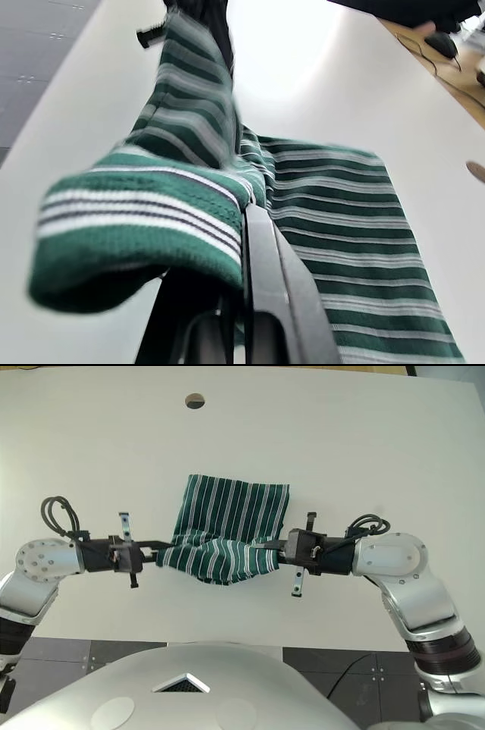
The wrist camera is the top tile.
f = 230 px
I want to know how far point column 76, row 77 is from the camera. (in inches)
10.7 in.
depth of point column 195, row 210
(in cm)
6.3 cm.
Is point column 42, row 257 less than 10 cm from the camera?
Yes.
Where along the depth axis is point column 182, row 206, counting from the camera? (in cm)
6.1 cm.
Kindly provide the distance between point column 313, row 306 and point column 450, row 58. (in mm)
970 mm.
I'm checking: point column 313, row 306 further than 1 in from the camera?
Yes.
